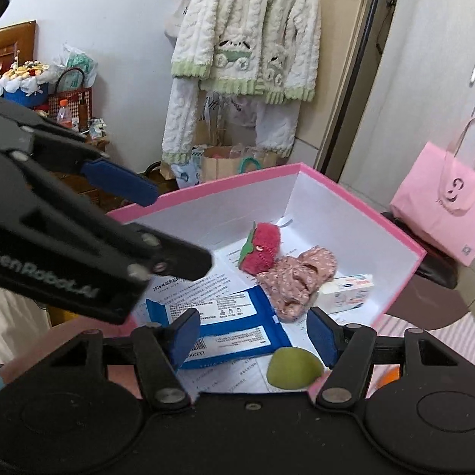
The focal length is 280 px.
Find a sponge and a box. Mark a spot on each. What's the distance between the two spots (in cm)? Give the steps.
Sponge: at (260, 250), depth ≈ 32.6 cm
Box: at (346, 293), depth ≈ 31.0 cm
Difference in the image plane ≈ 11.1 cm
Depth difference = 32.6 - 31.0 = 1.6 cm
Distance = sqrt(difference in the image plane^2 + depth difference^2) = sqrt(11.1^2 + 1.6^2) = 11.2 cm
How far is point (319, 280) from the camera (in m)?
0.298
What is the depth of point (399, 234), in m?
0.297
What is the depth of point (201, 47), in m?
0.684
